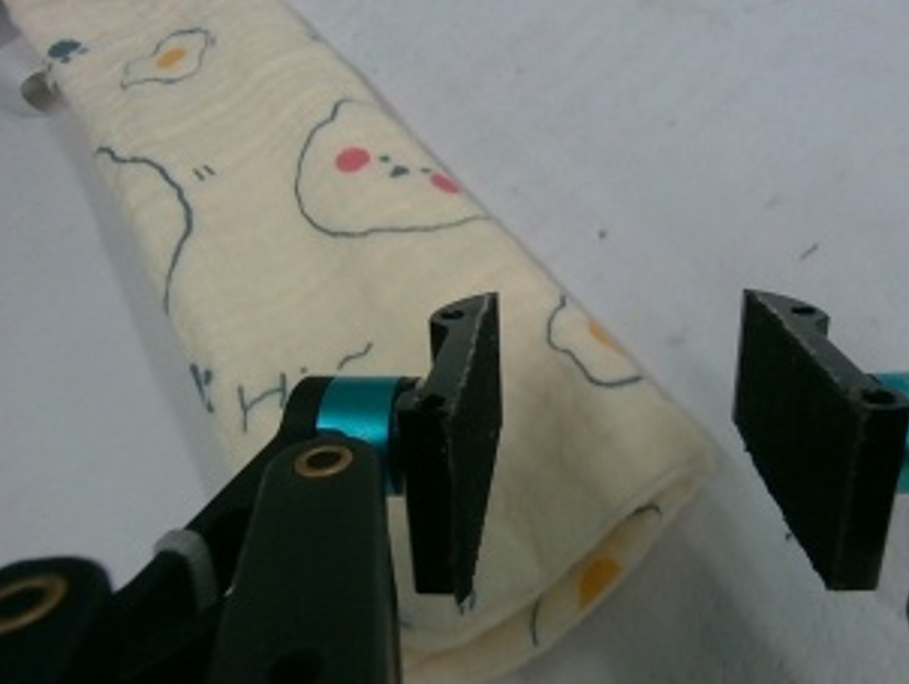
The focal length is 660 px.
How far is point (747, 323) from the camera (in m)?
0.092
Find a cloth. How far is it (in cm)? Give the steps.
Pixel: (311, 233)
Edges: (195, 378), (430, 157)
Apparent size = sqrt((430 - 195)**2 + (378 - 157)**2) = 323 px
True size ~ 7.0 cm
Depth = focal length * true size / apparent size = 660 * 7.0 / 323 = 14.3 cm
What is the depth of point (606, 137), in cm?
16.3
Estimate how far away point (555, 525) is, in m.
0.097
